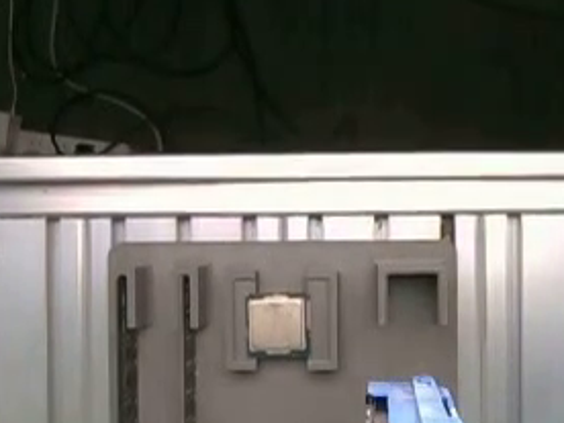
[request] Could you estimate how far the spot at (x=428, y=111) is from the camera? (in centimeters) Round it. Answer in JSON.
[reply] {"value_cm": 132}
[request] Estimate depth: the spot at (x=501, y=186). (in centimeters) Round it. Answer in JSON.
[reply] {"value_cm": 48}
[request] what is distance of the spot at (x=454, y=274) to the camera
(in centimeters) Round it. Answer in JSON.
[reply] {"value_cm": 47}
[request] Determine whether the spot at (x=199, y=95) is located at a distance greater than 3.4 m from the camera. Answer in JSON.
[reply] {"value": false}
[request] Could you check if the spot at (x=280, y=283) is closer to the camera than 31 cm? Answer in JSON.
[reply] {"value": false}
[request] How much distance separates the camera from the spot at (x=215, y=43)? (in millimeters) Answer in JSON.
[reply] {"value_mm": 1373}
